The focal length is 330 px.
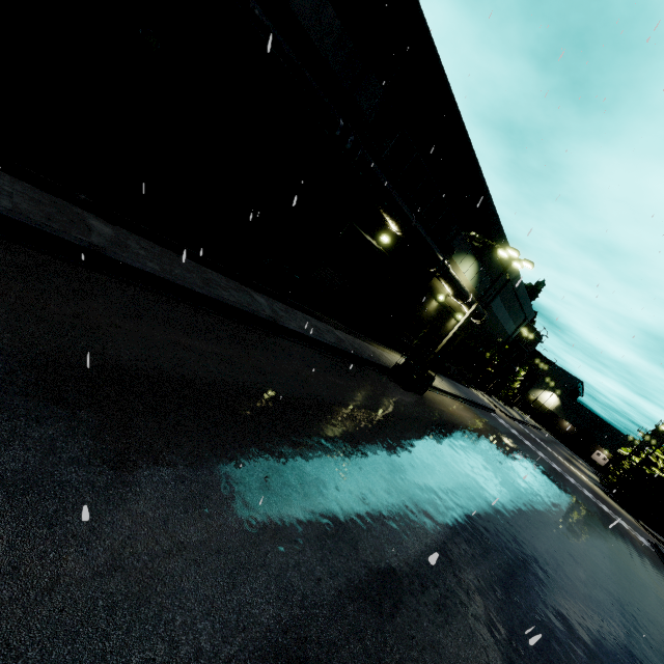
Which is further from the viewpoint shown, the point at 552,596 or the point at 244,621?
the point at 552,596

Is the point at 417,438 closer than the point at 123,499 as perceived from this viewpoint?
No

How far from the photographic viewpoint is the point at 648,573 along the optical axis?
1639cm

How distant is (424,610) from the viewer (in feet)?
14.7

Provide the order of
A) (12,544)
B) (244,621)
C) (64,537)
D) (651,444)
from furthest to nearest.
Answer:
(651,444), (244,621), (64,537), (12,544)

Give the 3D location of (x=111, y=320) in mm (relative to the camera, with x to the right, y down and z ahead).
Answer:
(-3637, -197, 5477)

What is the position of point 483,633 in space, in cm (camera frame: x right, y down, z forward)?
(222, 440, 485)

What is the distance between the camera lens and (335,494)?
5387 mm

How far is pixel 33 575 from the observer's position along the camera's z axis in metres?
2.33

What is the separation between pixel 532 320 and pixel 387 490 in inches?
2596

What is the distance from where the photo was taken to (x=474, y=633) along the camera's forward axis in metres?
4.72

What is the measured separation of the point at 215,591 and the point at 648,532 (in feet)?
158

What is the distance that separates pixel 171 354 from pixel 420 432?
8831mm

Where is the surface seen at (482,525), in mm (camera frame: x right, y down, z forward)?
(3716, 4763, 8172)

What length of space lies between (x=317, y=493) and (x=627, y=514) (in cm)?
4780

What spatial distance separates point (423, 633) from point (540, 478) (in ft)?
63.1

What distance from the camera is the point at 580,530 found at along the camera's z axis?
14.6 meters

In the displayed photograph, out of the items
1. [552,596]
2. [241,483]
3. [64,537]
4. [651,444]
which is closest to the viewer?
[64,537]

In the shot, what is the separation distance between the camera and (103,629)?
233 cm

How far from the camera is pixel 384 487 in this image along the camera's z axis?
6.62 metres

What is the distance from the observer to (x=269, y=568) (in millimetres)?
3537

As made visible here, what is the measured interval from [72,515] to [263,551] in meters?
1.89

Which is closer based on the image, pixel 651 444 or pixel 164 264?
pixel 164 264
